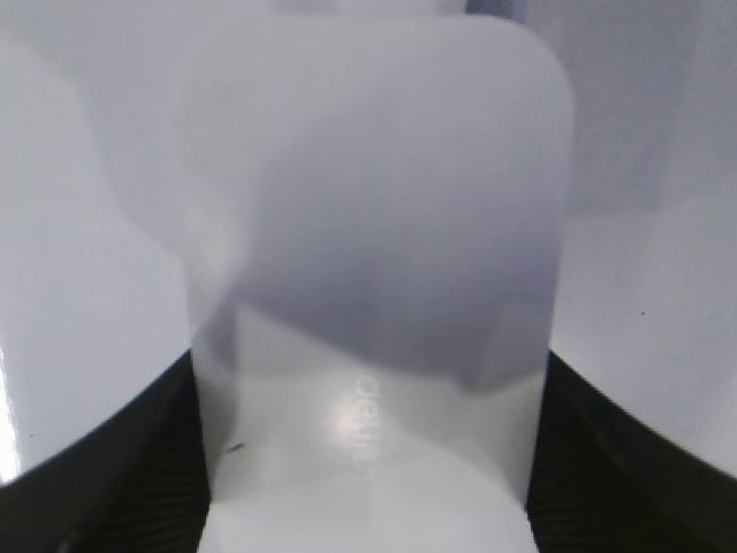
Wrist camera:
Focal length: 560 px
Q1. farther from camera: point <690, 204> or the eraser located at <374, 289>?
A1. point <690, 204>

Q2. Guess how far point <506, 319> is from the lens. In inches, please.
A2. about 3.7in

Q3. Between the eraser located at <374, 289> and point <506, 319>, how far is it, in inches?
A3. about 0.9in

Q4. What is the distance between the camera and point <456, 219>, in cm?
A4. about 8.8cm

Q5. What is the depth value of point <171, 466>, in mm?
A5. about 88mm

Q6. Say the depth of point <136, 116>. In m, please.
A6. about 0.186m

